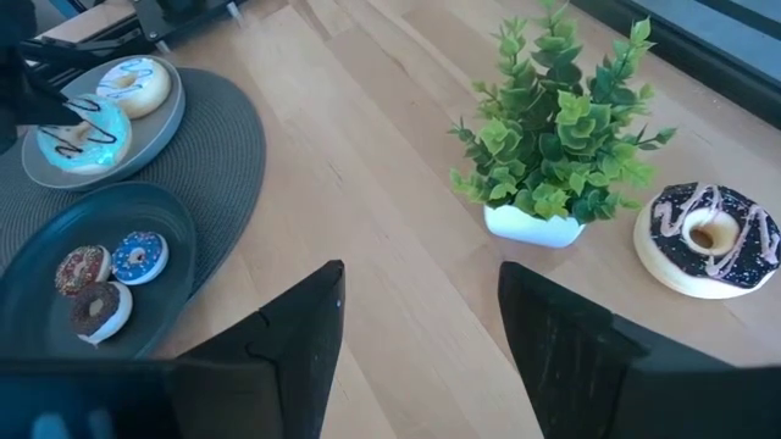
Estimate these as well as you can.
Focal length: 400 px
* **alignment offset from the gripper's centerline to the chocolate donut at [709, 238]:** 204mm right and 50mm down
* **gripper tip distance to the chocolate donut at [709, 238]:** 257mm
